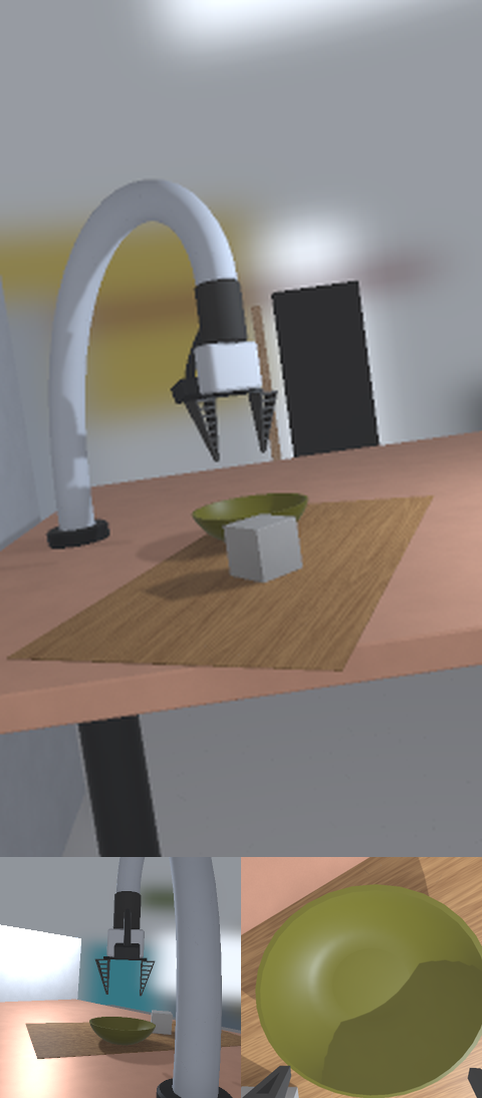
1. camera to the bowl at (374, 991) distance pls
Give it in centimetres. Round it.
19 cm
2. Of the surface at (422, 1064) and the surface at (420, 898), is the latter farther from the camera?
no
3. Next, the distance between the bowl at (374, 991) and the surface at (458, 890). Give it in centimetres. Round it.
9 cm
4. Estimate how far from the lens the surface at (453, 969) is. Give it in centimetres. Round it.
17 cm
